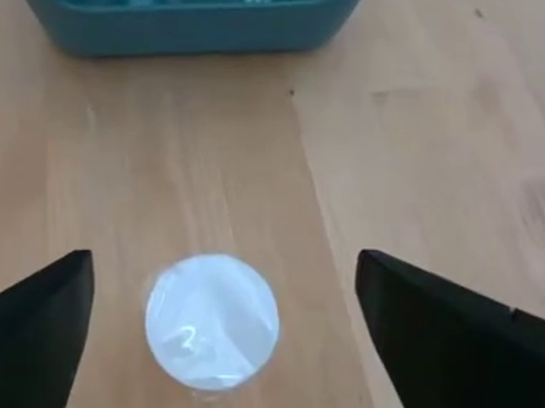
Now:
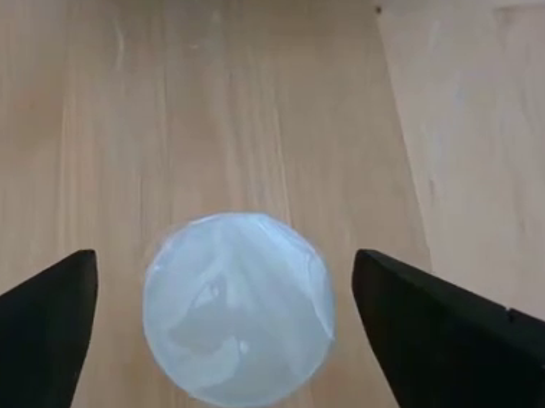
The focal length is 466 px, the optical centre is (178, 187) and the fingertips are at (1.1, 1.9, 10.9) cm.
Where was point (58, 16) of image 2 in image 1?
[35, 95]
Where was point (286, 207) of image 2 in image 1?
[234, 247]
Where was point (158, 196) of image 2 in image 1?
[132, 242]
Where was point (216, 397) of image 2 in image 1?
[205, 383]
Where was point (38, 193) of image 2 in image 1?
[29, 247]
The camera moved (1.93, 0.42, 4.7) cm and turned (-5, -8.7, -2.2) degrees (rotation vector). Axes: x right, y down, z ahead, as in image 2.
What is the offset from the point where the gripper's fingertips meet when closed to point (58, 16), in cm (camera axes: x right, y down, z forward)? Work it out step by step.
Match in image 1: (35, 95)
Lens distortion: small
Corrected for the turn = (35, 95) rotated by (5, 8.7, 2.2) degrees = (112, 52)
Parallax in x = 112 - 58 = 54 px
Pixels from centre = 112 - 178 = -66 px
Depth = (focal length * move right - pixels from centre * move ahead) / parallax = (466 * 1.93 - (-66) * 4.7) / 54 = (899.38 - (-310.2)) / 54 = 1209.58 / 54 = 22.4 cm
Right of the camera = (x - centre x) * depth / focal length = (58 - 178) * 22.4 / 466 = -5.8 cm
Down from the camera = (y - centre y) * depth / focal length = (16 - 187) * 22.4 / 466 = -8.2 cm
From the fingertips = (right, down, depth) - fingertips = (-5.8, -8.2, 22.4) - (1.1, 1.9, 10.9) = (-6.9, -10.1, 11.5) cm
If I closed now, would that point be between the fingertips? no
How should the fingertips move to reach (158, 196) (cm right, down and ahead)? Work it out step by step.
Match in image 1: (132, 242)
Lens distortion: small
Corrected for the turn = (132, 242) rotated by (5, 8.7, 2.2) degrees = (202, 200)
Parallax in x = 202 - 158 = 44 px
Pixels from centre = 202 - 178 = 24 px
Depth = (focal length * move right - pixels from centre * move ahead) / parallax = (466 * 1.93 - 24 * 4.7) / 44 = (899.38 - 112.8) / 44 = 786.58 / 44 = 17.9 cm
Right of the camera = (x - centre x) * depth / focal length = (158 - 178) * 17.9 / 466 = -0.8 cm
Down from the camera = (y - centre y) * depth / focal length = (196 - 187) * 17.9 / 466 = 0.3 cm
From the fingertips = (right, down, depth) - fingertips = (-0.8, 0.3, 17.9) - (1.1, 1.9, 10.9) = (-1.9, -1.6, 7.0) cm
If I closed now, would that point be between the fingertips? no
